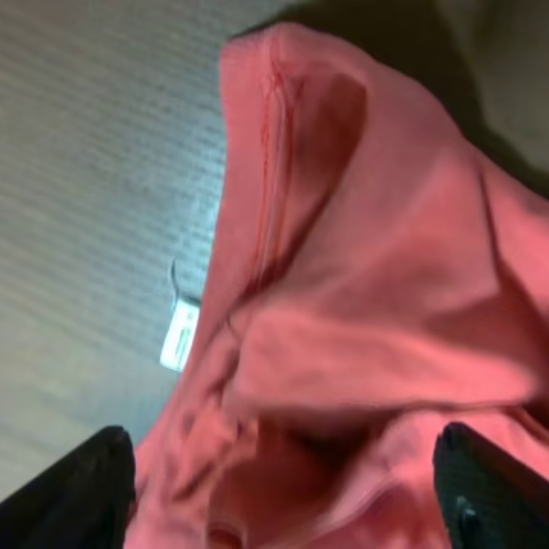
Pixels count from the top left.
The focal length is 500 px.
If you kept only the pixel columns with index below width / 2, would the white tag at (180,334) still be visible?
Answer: yes
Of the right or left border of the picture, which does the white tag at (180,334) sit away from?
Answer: right
